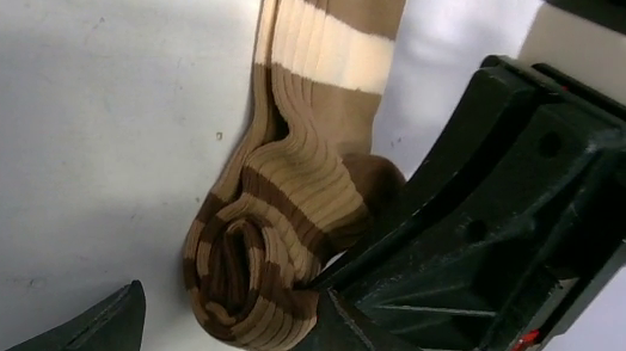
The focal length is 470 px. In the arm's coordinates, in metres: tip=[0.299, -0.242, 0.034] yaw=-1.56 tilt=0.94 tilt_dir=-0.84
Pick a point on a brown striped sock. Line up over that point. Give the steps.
Brown striped sock: pixel (262, 263)
Going straight down, the gripper lands at: (193, 281)
Gap right in the picture ≈ 0.015 m
Gap up in the picture ≈ 0.008 m
Picture right, in the arm's axes = (cos(yaw), sin(yaw)) = (cos(-1.56), sin(-1.56)) = (0.011, -1.000)
Picture up, in the arm's axes = (-sin(yaw), cos(yaw)) = (1.000, 0.011)
Move = gap right · picture right + gap up · picture up = 0.015 · (0.011, -1.000) + 0.008 · (1.000, 0.011) = (0.008, -0.015) m
New position = tip + move = (0.299, -0.242) + (0.008, -0.015) = (0.307, -0.257) m
Distance to move = √(0.008² + (-0.015)²) = 0.017 m
Lined up to begin with (within 0.02 m)? 0.017 < 0.02, so yes
